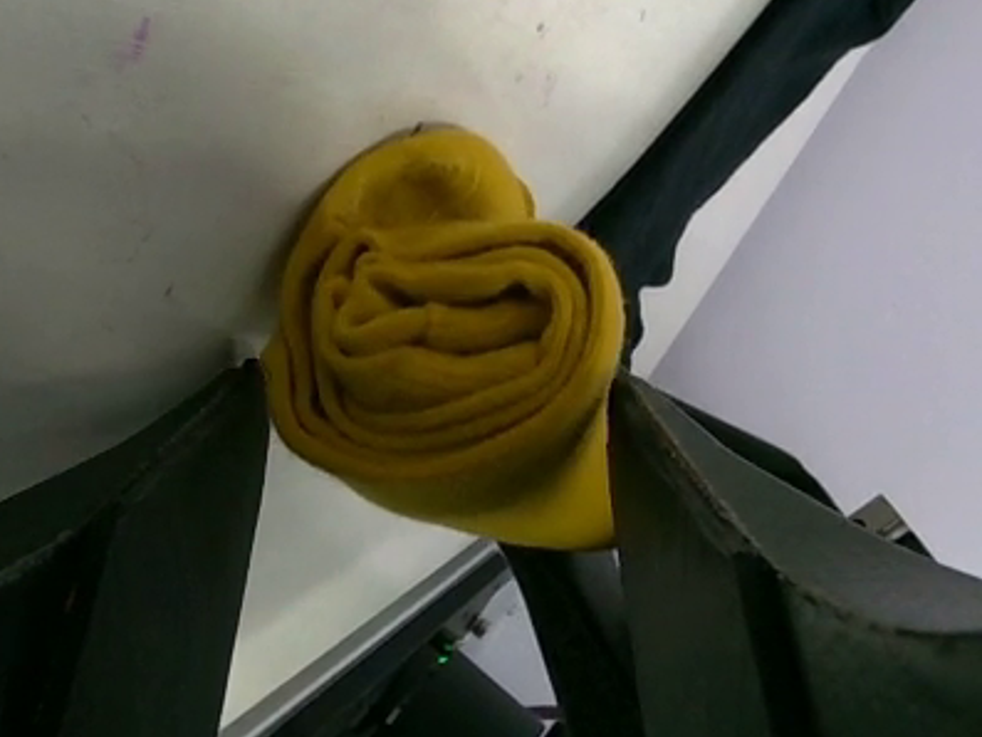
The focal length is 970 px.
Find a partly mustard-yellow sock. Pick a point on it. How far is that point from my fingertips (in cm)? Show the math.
Where the fingertips would meet: at (435, 391), depth ≈ 14.9 cm
Partly mustard-yellow sock: at (441, 357), depth ≈ 13.0 cm
Forward = object depth - fingertip depth = 13.0 - 14.9 = -1.9 cm
Right of the fingertips ≈ 0.2 cm
Down from the fingertips ≈ -0.7 cm
Straight-line distance = √(forward² + right² + down²) = √((-1.9)² + 0.2² + (-0.7)²) = 2.0 cm
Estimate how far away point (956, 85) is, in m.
0.564
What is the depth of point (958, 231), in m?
0.569
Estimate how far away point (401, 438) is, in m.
0.131
